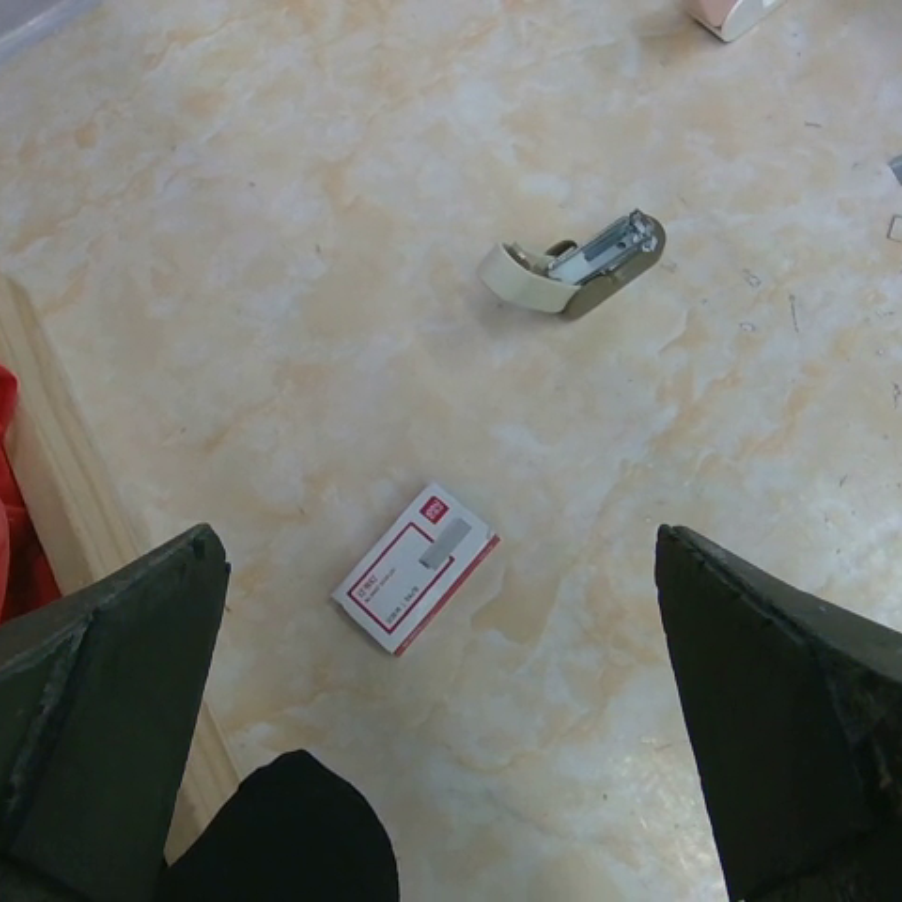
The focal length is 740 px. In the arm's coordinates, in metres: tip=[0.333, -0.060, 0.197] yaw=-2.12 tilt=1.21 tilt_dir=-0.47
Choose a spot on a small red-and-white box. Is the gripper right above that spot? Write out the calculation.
Small red-and-white box: pixel (436, 544)
Going straight down, the gripper lands at: (526, 631)
Error right in the picture ≈ -0.036 m
Error up in the picture ≈ 0.036 m
Picture right, in the arm's axes = (cos(yaw), sin(yaw)) = (cos(-2.12), sin(-2.12)) = (-0.522, -0.853)
Picture up, in the arm's axes = (-sin(yaw), cos(yaw)) = (0.853, -0.522)
Move = error right · picture right + error up · picture up = -0.036 · (-0.522, -0.853) + 0.036 · (0.853, -0.522) = (0.049, 0.012) m
New position = tip + move = (0.333, -0.060) + (0.049, 0.012) = (0.382, -0.048) m
Length of the move = √(0.049² + 0.012²) = 0.050 m
Lined up (within 0.02 m)? 0.050 ≥ 0.02, so no
